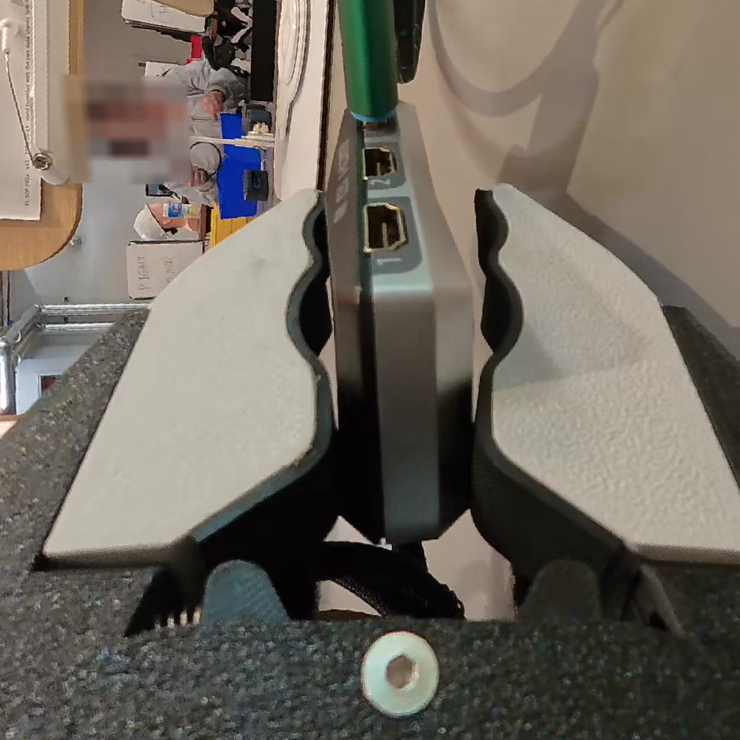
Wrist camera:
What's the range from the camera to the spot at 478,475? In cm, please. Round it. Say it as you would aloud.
Eight centimetres
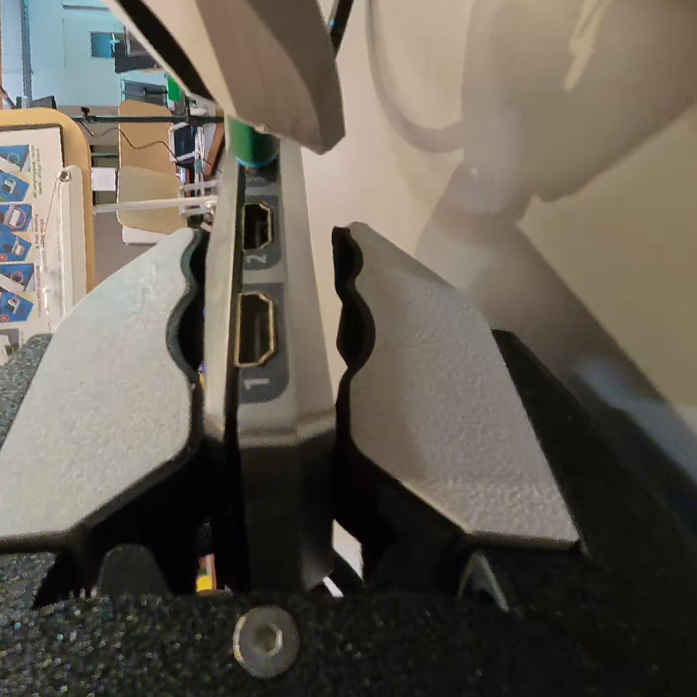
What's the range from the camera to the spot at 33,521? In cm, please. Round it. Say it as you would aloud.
Six centimetres
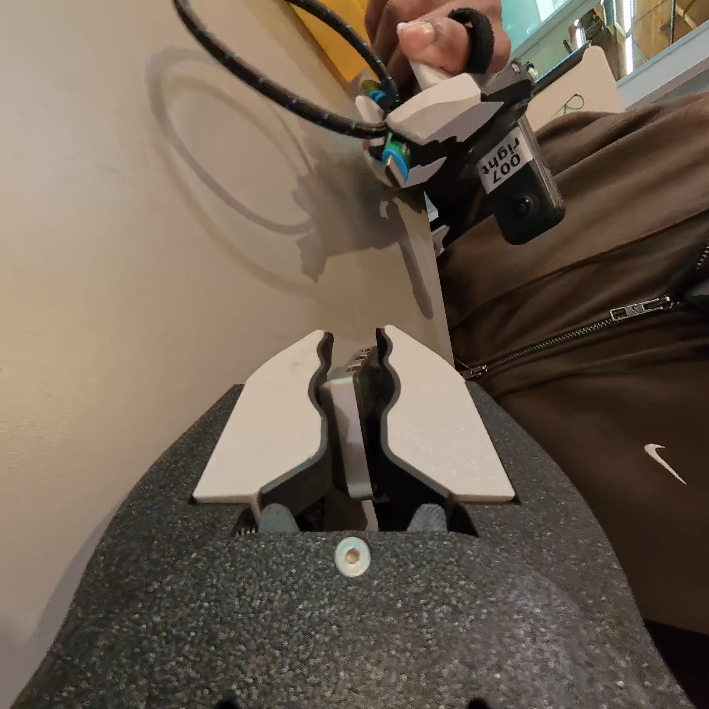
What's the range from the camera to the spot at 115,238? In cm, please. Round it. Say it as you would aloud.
Twelve centimetres
